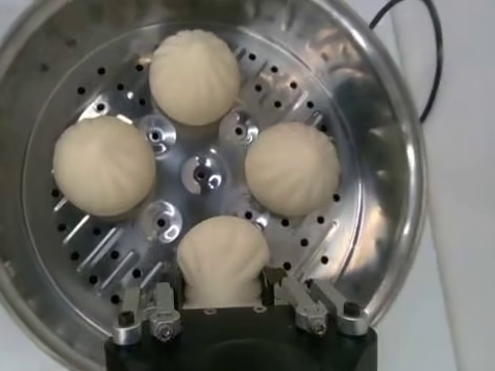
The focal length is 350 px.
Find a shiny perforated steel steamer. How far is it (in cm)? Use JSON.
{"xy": [62, 257], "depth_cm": 25.8}
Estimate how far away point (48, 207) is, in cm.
26.3
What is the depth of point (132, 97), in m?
0.282
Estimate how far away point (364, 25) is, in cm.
23.0
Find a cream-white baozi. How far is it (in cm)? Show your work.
Location: (194, 71)
Edge pixels: (173, 36), (215, 120)
Apparent size = √((215 − 173)² + (120 − 36)²) = 94 px
Actual size ≈ 6.8 cm
Depth = focal length × actual size ÷ apparent size = 350 × 6.8 ÷ 94 = 25.3 cm
